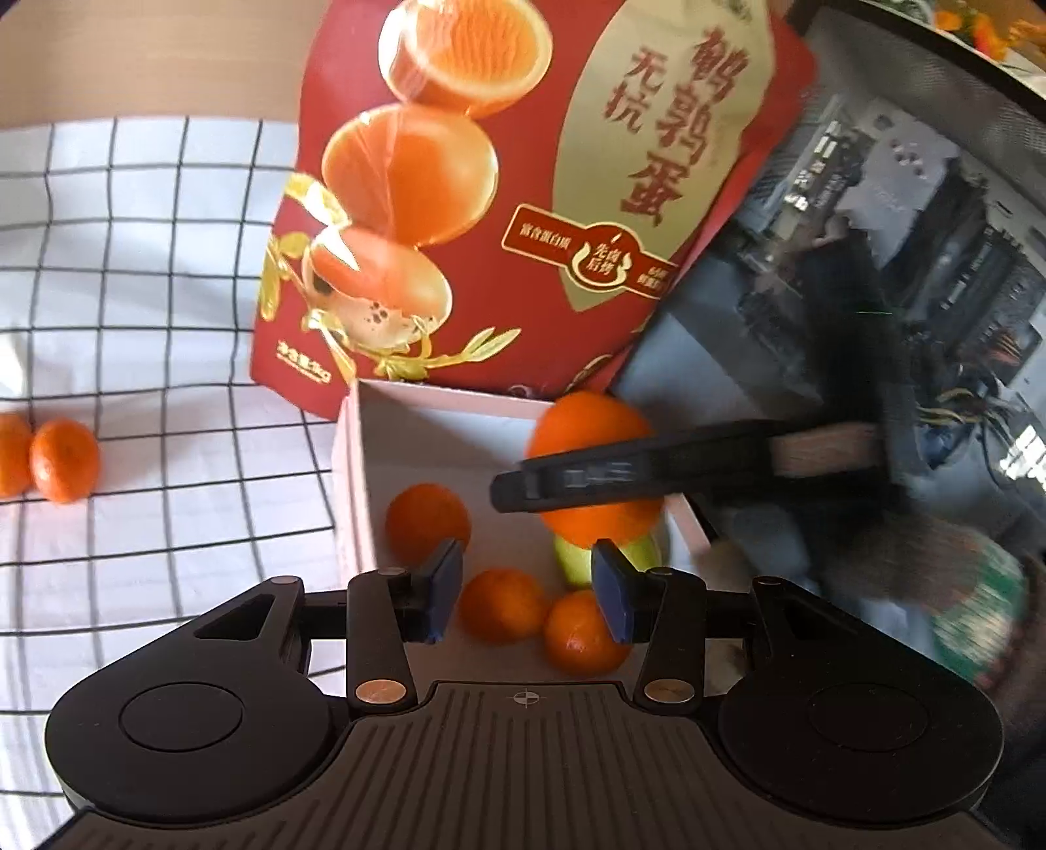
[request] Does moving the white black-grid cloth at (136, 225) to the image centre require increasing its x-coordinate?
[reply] yes
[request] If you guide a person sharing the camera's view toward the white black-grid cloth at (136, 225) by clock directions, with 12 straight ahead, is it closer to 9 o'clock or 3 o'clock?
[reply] 9 o'clock
